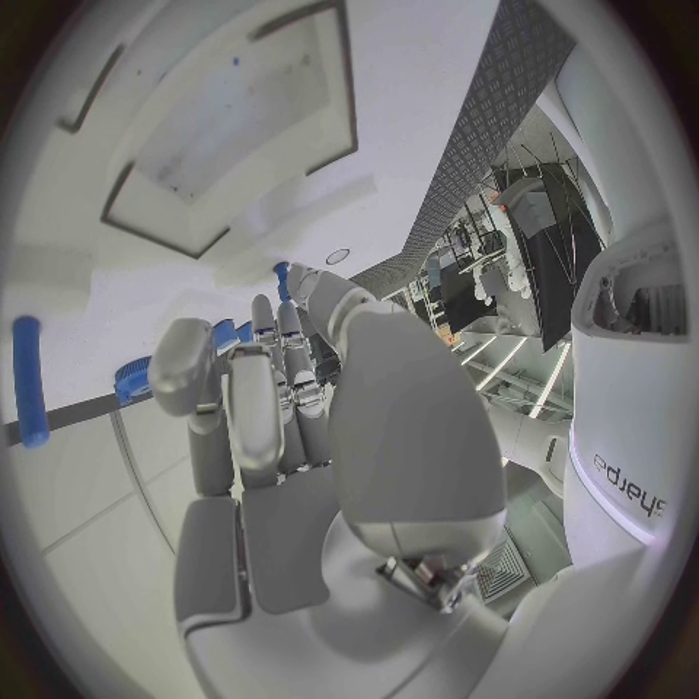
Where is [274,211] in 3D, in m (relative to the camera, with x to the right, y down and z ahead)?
(-0.031, -0.050, 0.079)

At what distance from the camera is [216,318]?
148 mm

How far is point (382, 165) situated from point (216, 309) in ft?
0.459

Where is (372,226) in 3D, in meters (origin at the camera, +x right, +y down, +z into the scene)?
(0.021, -0.073, 0.134)

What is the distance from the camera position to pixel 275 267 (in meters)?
0.125

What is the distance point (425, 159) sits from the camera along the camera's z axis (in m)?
0.084

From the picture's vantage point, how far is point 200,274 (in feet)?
0.293

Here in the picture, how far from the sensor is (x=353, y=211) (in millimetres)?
107

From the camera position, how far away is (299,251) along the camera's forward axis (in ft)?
0.399

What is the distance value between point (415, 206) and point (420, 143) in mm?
65

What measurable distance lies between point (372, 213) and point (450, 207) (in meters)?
0.116

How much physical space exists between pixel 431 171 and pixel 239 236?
0.115m

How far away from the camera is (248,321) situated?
0.634ft

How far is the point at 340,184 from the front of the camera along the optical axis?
8.1 centimetres

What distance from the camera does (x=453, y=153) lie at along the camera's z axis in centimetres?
9.3

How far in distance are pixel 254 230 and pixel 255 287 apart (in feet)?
0.194

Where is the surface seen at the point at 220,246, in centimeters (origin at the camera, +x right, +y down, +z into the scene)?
(-6.0, -4.0, 8.0)
